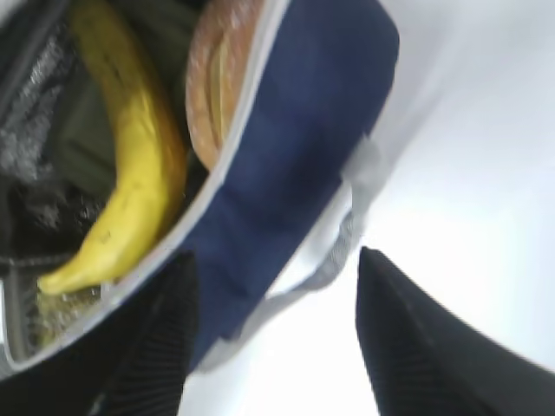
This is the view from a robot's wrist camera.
Passing an item from the spot of the banana @ <140, 212> to the spot of the bread @ <224, 32>, which image direction does it move: right or left? -> Right
In a mirrored copy of this image, which would be further right, the banana @ <140, 212> or the bread @ <224, 32>? -> The banana
If a scanner read this picture from top to bottom, which of the banana @ <140, 212> or the bread @ <224, 32> would get scanned last? -> The banana
If the photo is cropped starting at the upper edge, would the banana @ <140, 212> be removed before the bread @ <224, 32>? -> No
